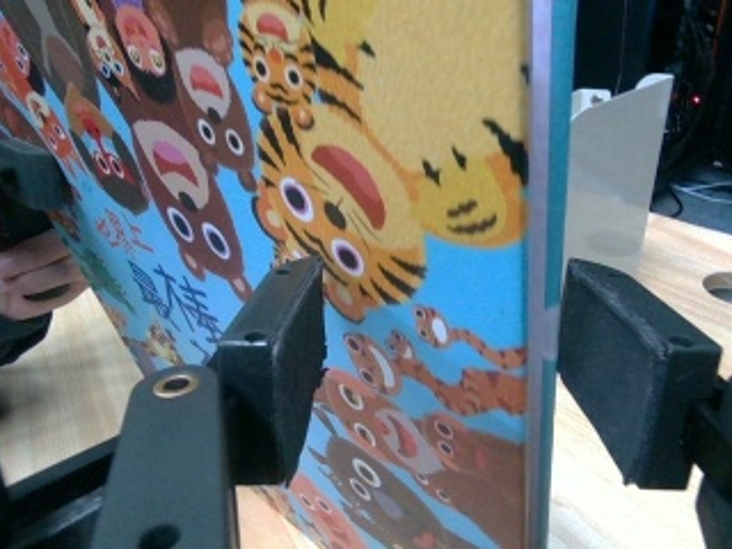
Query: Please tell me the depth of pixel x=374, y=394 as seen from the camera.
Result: 4.5 inches.
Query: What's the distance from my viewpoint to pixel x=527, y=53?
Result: 2.0 inches.
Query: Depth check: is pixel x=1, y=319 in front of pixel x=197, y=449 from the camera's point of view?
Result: No.
